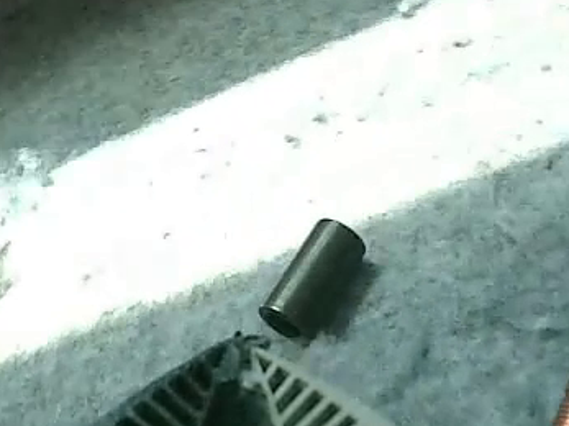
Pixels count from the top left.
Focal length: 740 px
| est. length of the loose sleeve @ (310, 279) | 37 mm |
| the loose sleeve @ (310, 279) camera depth | 215 mm |
| object width the loose sleeve @ (310, 279) | 19 mm |
